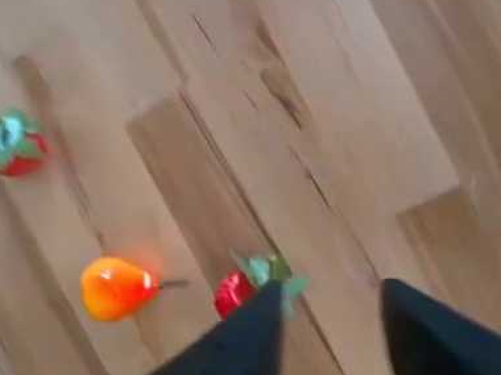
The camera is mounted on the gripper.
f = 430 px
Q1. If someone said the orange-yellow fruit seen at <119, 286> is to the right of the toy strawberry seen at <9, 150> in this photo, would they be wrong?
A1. no

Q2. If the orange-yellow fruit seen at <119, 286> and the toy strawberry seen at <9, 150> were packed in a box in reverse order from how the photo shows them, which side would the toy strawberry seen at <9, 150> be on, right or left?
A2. right

